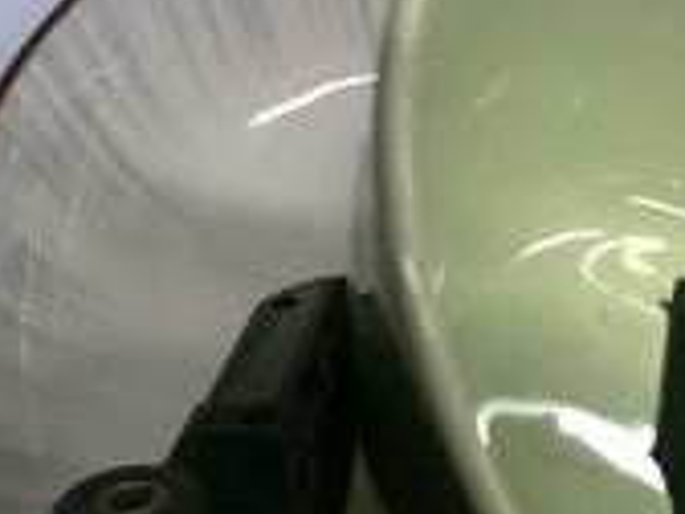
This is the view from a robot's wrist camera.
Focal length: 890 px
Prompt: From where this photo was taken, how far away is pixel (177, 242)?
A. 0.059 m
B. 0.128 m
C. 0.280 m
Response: B

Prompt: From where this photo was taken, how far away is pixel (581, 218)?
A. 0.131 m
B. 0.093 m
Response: A

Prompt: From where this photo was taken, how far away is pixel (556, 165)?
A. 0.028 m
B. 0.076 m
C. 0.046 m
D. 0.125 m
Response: D

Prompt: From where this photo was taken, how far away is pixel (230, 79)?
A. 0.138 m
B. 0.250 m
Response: A

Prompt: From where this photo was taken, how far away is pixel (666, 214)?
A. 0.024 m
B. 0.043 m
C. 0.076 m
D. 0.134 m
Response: D

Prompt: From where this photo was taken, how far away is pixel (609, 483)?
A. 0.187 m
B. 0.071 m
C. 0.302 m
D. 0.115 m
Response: D

